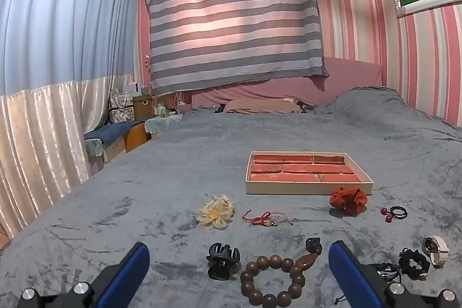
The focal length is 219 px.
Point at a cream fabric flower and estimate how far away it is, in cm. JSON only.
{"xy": [215, 212], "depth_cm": 42.9}
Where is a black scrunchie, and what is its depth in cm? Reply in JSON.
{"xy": [414, 263], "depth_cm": 27.3}
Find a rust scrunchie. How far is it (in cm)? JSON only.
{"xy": [347, 200], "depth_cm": 40.2}
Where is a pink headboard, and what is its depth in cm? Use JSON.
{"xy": [273, 94], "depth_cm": 198.9}
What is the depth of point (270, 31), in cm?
173.0
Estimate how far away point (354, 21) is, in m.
1.649
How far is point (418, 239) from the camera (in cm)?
32.0
